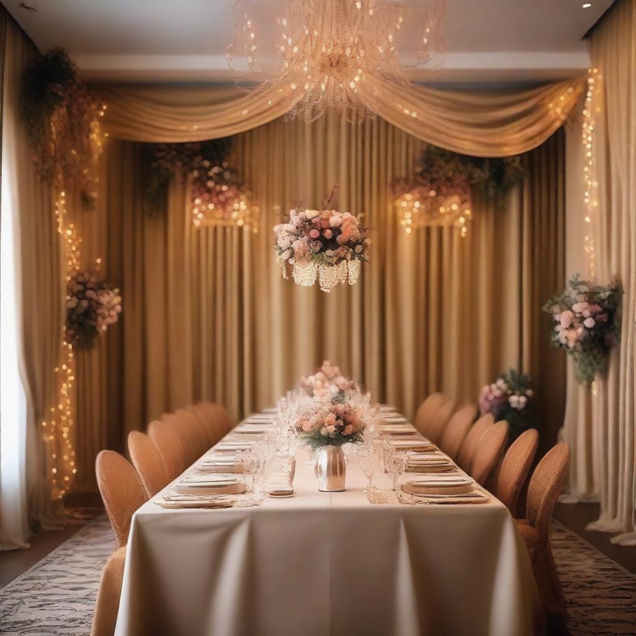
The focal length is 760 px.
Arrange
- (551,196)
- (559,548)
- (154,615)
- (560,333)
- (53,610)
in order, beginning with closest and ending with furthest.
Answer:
(154,615)
(53,610)
(559,548)
(560,333)
(551,196)

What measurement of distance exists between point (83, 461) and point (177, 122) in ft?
10.2

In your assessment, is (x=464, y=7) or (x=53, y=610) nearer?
(x=53, y=610)

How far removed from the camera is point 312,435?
3.32 meters

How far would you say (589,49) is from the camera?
6.31 metres

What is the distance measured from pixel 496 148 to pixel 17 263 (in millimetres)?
4003

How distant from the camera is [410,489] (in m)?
3.23

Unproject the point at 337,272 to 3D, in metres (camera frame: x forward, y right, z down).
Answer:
(4.88, 0.12, -0.29)

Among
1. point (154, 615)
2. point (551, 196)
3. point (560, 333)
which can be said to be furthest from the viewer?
point (551, 196)

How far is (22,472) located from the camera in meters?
5.43

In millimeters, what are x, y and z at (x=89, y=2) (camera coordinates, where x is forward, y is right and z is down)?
(5445, -1630, -2249)

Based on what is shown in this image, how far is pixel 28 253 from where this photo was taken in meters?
5.60

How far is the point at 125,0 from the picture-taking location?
5.43 metres

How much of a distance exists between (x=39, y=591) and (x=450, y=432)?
111 inches

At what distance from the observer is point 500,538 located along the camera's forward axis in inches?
119

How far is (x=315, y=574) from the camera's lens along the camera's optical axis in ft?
9.81

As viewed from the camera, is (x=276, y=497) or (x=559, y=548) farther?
(x=559, y=548)

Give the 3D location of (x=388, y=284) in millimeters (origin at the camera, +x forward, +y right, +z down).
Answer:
(7293, 672, -317)

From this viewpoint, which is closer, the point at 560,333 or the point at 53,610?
the point at 53,610

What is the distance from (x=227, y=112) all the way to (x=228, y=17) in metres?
0.97

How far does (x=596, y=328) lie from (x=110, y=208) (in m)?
4.49

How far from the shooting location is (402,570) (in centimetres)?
297

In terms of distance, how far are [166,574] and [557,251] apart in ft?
18.0
